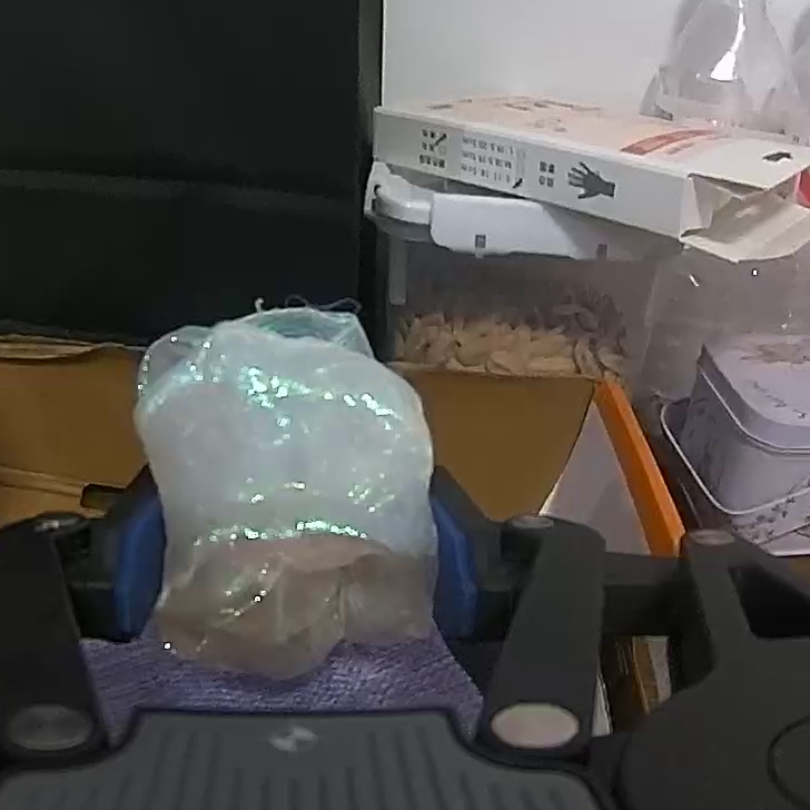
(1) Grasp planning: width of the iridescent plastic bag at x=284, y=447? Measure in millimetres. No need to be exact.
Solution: 40
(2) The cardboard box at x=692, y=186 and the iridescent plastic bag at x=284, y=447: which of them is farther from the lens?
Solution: cardboard box
